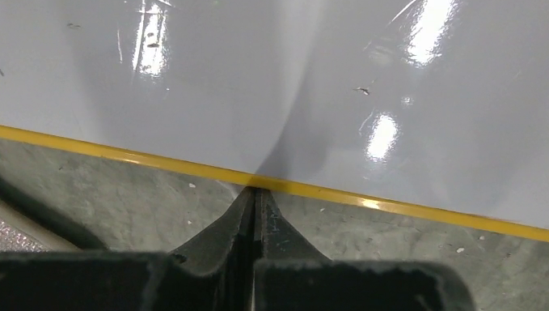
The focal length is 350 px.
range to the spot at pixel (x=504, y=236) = 15.4cm
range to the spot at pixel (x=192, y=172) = 14.3cm
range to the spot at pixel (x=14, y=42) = 11.9cm
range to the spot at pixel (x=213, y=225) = 9.9cm
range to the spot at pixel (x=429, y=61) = 11.2cm
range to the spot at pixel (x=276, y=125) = 13.0cm
